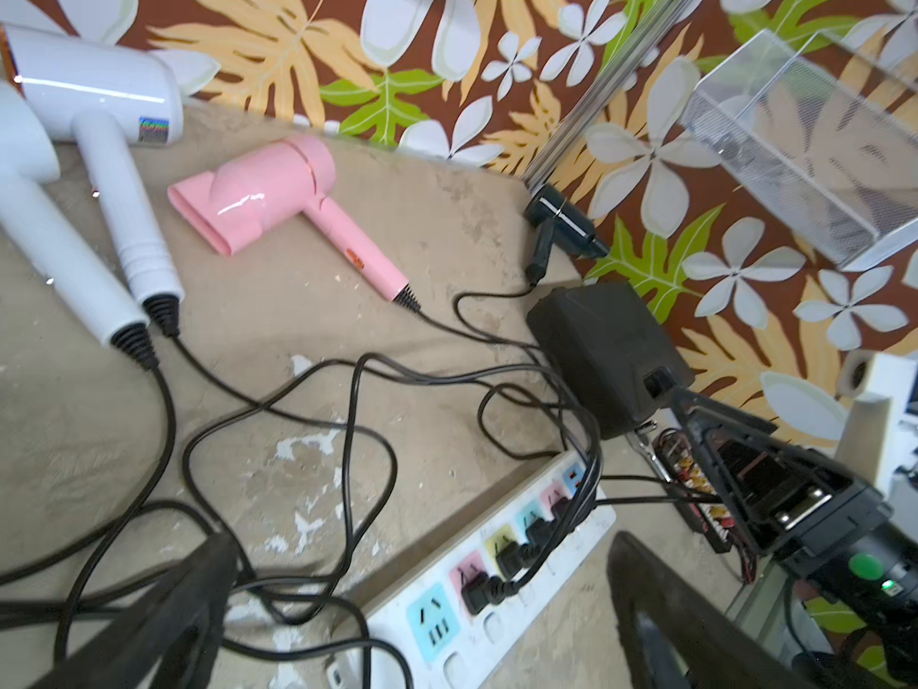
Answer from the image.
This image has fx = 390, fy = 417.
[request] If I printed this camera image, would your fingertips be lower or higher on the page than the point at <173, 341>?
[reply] In the camera image, the fingertips appear lower than the point at <173, 341>.
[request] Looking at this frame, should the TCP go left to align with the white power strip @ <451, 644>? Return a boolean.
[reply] false
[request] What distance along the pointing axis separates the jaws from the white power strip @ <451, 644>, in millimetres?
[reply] The white power strip @ <451, 644> is 87 millimetres ahead.
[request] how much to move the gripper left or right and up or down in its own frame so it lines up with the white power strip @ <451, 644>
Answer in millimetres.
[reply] To center the white power strip @ <451, 644> on the tool axis, the gripper moves 17 millimetres right and 211 millimetres down.
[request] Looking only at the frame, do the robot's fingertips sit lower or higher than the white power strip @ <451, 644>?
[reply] The robot's fingertips are higher in the frame.
